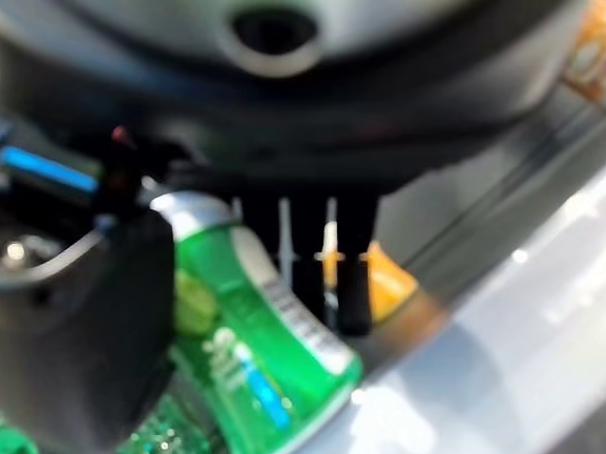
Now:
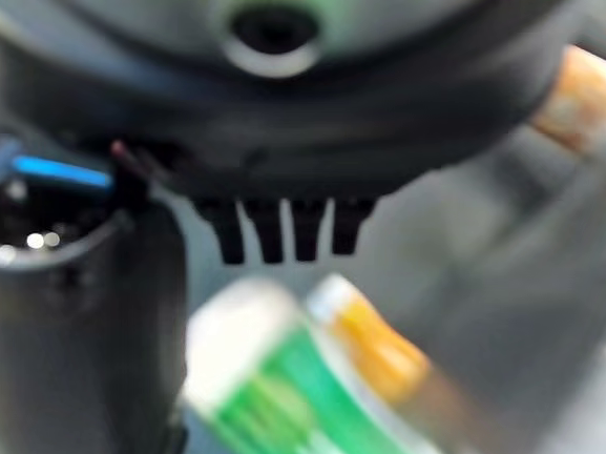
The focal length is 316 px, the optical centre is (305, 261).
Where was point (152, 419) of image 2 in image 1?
on the gripper
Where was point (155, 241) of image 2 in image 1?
on the gripper
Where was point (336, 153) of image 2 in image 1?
on the gripper
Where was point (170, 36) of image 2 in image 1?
on the gripper
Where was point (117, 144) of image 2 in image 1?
on the gripper
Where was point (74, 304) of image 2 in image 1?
on the gripper
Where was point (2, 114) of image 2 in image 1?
on the gripper
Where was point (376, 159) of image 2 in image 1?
on the gripper
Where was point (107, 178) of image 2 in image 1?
on the gripper
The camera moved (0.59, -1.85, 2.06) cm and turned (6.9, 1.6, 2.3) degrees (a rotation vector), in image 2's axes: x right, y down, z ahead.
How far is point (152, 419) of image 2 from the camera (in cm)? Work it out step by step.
Same point in image 1: it moves with the camera, so can't triangulate
Depth ≈ 6.8 cm
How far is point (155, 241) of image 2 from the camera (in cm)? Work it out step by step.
Same point in image 1: it moves with the camera, so can't triangulate
Depth ≈ 6.0 cm
